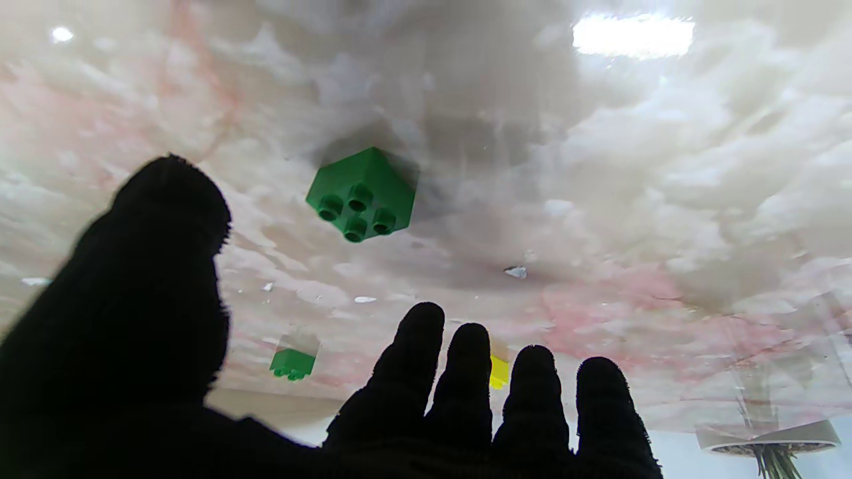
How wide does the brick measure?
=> A gripper closing on the brick needs an opening of about 41 mm.
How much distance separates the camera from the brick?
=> From the viewpoint of this photo, the brick is 140 mm away.
